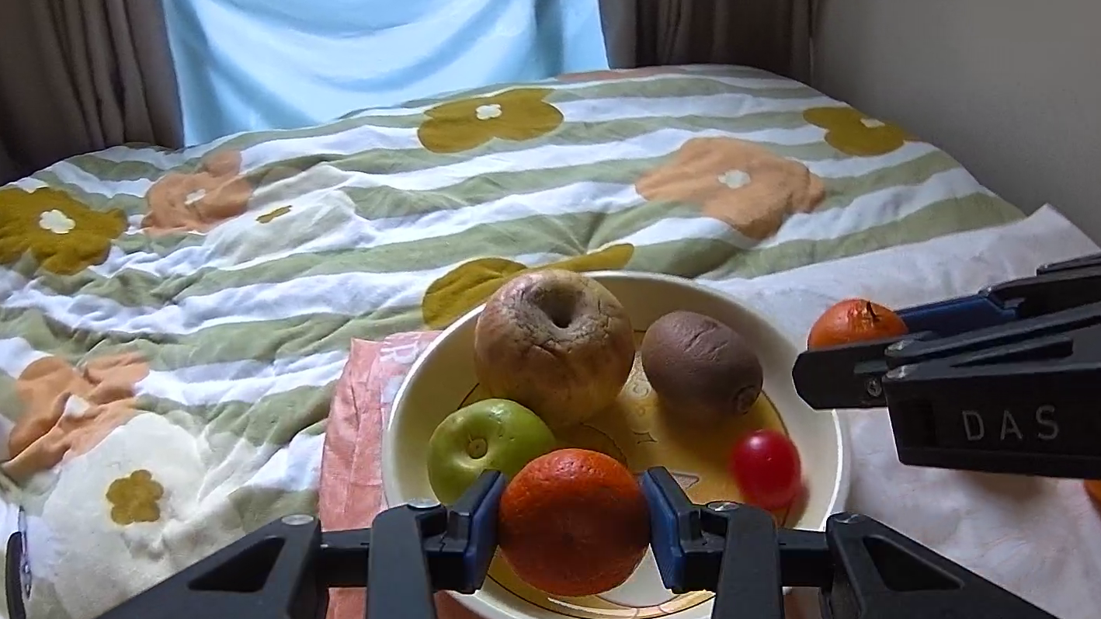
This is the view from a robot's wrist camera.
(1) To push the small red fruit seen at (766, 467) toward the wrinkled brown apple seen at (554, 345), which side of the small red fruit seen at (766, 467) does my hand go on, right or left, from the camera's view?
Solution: right
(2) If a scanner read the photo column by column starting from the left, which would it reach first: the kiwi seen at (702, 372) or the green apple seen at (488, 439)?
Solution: the green apple
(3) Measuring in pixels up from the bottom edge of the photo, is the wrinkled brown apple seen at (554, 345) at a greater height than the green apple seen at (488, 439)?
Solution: yes
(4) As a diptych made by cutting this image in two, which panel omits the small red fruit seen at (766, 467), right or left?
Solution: left
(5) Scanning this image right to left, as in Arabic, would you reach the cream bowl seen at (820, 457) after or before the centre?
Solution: before
